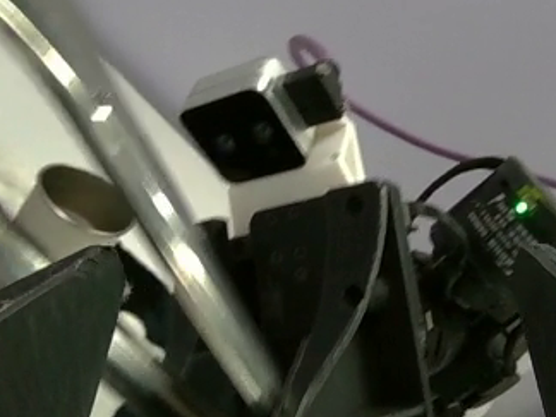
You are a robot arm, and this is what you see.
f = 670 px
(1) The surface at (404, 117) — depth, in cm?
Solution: Approximately 81.9 cm.
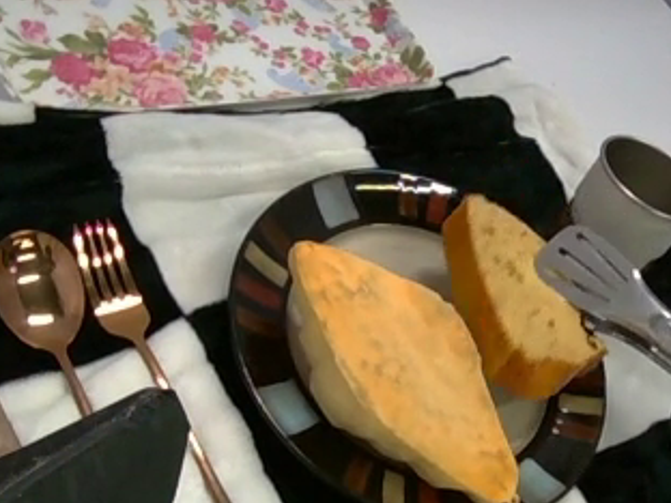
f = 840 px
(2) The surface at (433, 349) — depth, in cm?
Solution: Approximately 40.4 cm.
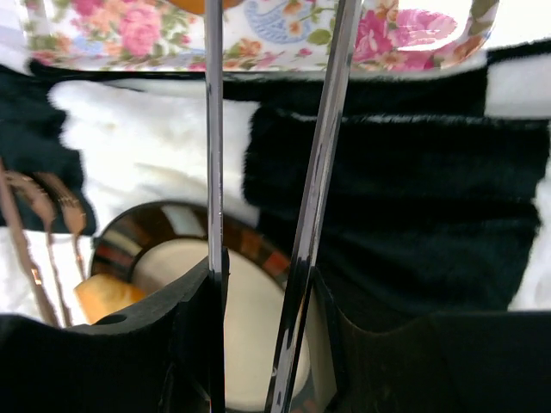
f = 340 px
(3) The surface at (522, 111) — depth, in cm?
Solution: Approximately 15.2 cm.
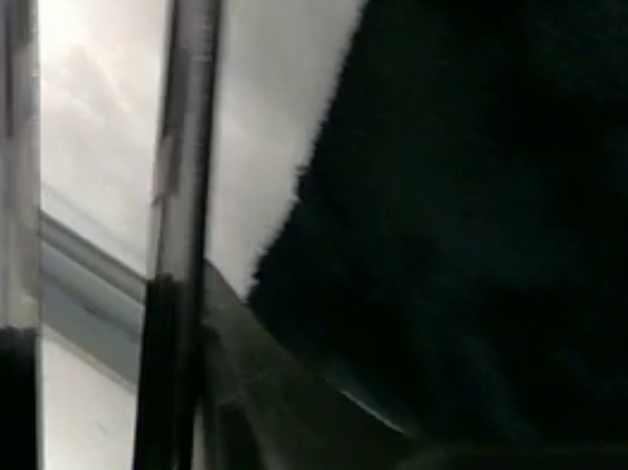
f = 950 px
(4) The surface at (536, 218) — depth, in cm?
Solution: Approximately 17.4 cm.
